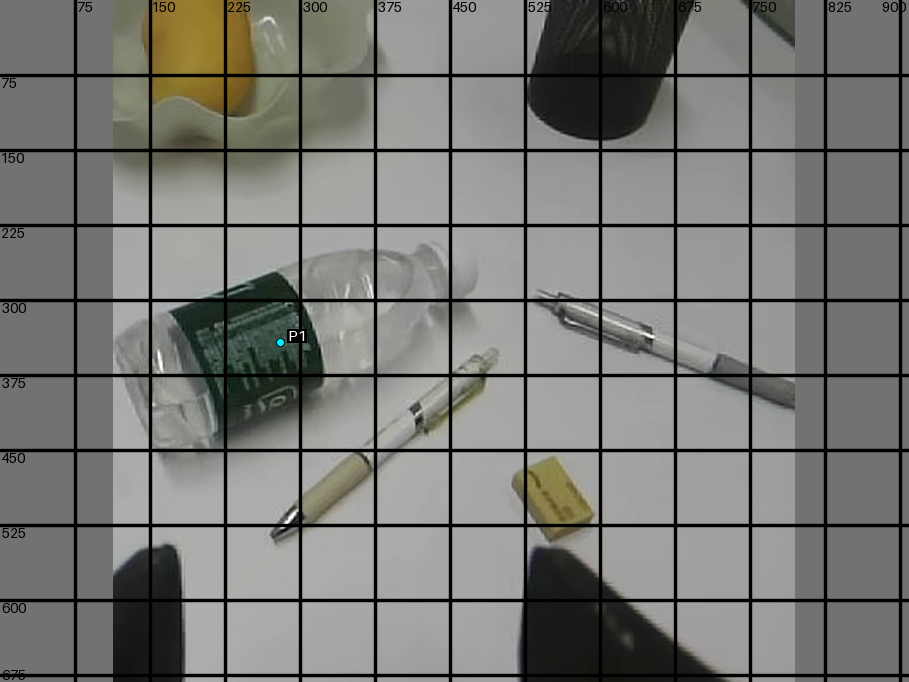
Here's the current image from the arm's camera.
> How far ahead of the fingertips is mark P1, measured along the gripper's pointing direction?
Estimated 24.9 cm.
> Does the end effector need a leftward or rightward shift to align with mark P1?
Pretty sure it's left.
